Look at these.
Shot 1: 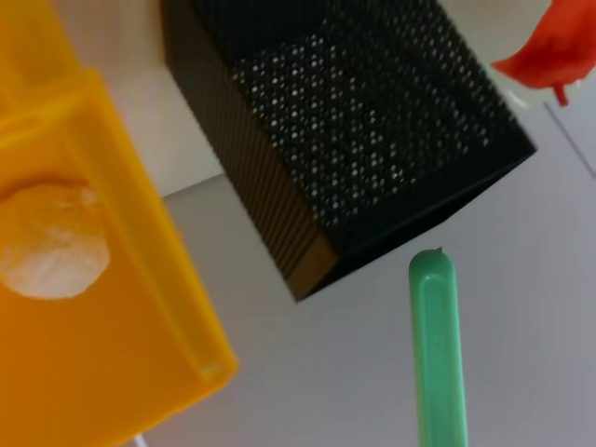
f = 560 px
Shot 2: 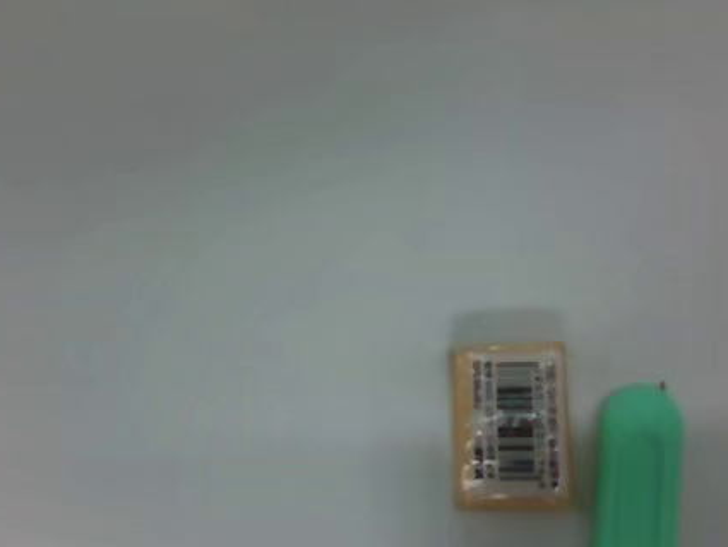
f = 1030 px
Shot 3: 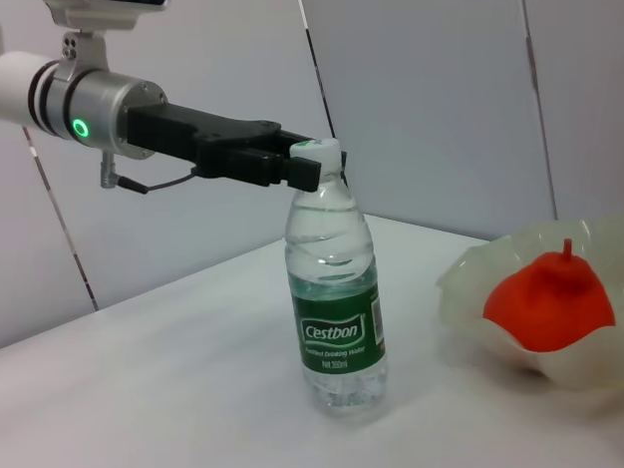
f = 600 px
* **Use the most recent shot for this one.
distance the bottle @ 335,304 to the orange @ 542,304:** 5.6 inches
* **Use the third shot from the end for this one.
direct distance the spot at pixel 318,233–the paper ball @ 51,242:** 5.5 inches
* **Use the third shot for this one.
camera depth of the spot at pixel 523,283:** 16.6 inches
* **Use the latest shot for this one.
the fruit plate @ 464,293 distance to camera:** 19.0 inches
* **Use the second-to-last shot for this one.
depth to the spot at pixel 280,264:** 9.2 inches
